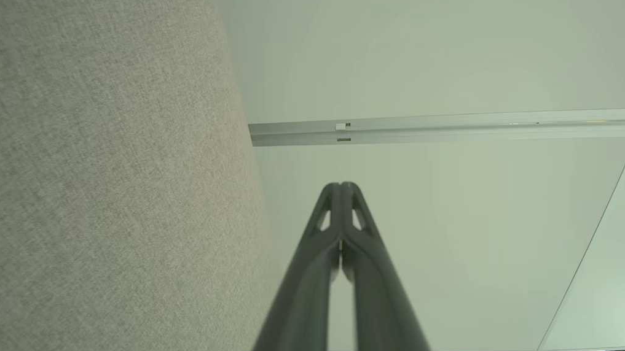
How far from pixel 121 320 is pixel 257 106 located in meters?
0.556

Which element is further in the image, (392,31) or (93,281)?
(392,31)

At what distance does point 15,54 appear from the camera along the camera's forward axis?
120 millimetres

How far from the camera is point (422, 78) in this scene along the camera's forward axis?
602 millimetres

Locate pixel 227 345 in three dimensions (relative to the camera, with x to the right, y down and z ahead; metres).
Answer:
(-0.084, 0.169, 0.299)

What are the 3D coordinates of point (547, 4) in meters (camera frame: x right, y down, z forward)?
(0.414, -0.304, 0.490)

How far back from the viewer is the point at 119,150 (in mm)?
174

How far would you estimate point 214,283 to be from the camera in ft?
0.902

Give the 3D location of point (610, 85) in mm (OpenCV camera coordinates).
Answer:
(545, -166, 497)

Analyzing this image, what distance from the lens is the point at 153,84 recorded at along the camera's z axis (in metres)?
0.203

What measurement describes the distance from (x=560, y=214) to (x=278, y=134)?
0.713 meters

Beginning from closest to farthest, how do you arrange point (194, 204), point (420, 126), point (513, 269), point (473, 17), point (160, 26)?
1. point (160, 26)
2. point (194, 204)
3. point (473, 17)
4. point (420, 126)
5. point (513, 269)

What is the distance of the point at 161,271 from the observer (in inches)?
8.08

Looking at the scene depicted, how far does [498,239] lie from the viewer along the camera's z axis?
2.474 ft

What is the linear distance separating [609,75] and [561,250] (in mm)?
499

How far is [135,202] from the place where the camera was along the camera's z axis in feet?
0.605

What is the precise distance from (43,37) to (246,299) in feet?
0.989

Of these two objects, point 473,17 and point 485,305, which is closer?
point 473,17

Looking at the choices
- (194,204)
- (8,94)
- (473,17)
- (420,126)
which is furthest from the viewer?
(420,126)

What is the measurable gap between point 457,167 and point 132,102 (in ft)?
2.118

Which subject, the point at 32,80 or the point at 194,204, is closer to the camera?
the point at 32,80

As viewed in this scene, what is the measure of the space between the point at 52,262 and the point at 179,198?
97 millimetres

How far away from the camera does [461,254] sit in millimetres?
795
